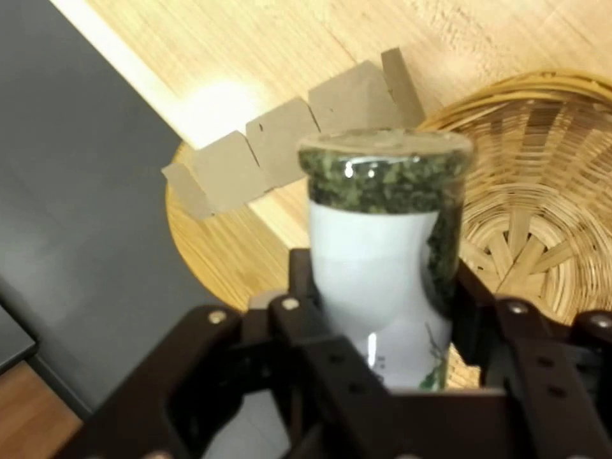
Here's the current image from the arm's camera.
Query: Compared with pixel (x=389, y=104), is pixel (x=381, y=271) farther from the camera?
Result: no
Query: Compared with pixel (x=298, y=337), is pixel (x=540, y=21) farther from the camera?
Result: yes
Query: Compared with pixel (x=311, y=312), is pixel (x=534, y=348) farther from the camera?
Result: no
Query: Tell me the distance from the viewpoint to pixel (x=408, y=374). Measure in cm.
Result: 14.0
